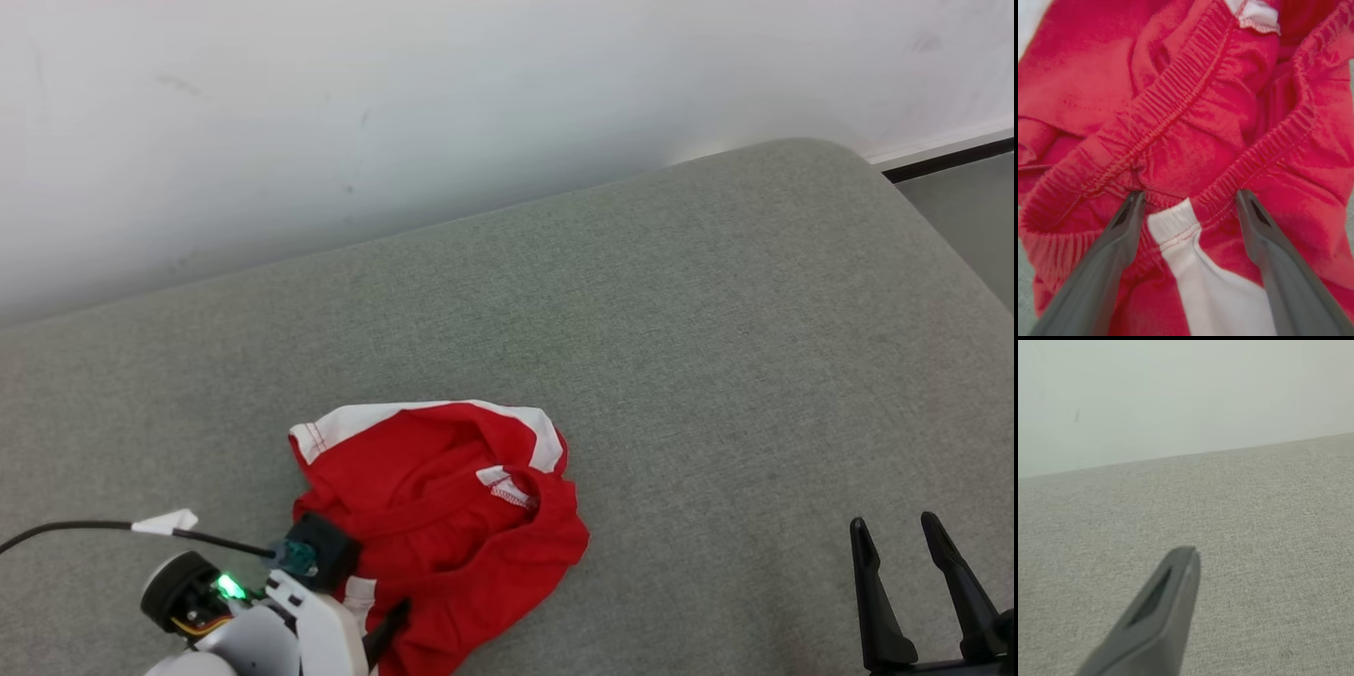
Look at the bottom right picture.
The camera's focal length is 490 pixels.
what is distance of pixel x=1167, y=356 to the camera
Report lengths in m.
0.625 meters.
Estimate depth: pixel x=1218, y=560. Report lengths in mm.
291 millimeters.
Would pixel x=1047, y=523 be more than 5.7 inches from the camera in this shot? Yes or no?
Yes.
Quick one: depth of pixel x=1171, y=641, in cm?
8.4 centimeters.
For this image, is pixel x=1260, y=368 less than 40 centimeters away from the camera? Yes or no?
No.
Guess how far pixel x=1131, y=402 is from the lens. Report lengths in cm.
65.5 centimeters.
